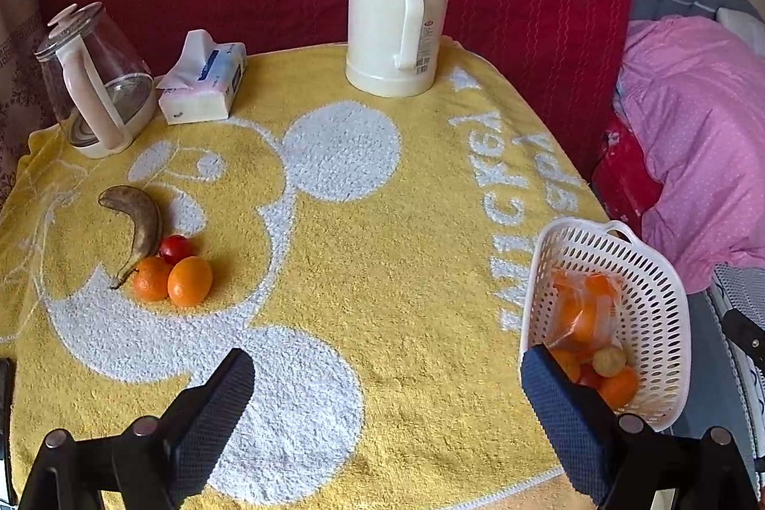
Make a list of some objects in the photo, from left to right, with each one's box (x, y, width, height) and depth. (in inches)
brown banana: [99, 185, 63, 104], 11.8 in
orange fruit: [131, 256, 40, 45], 10.2 in
tissue pack: [157, 30, 89, 94], 14.5 in
orange fruit: [167, 256, 46, 51], 10.4 in
white plastic basket: [521, 217, 170, 214], 10.3 in
clear plastic bag: [545, 269, 76, 91], 10.0 in
orange fruit: [550, 348, 31, 35], 9.8 in
orange fruit: [571, 297, 27, 48], 10.0 in
orange fruit: [583, 273, 35, 28], 10.2 in
orange fruit: [599, 366, 41, 44], 9.3 in

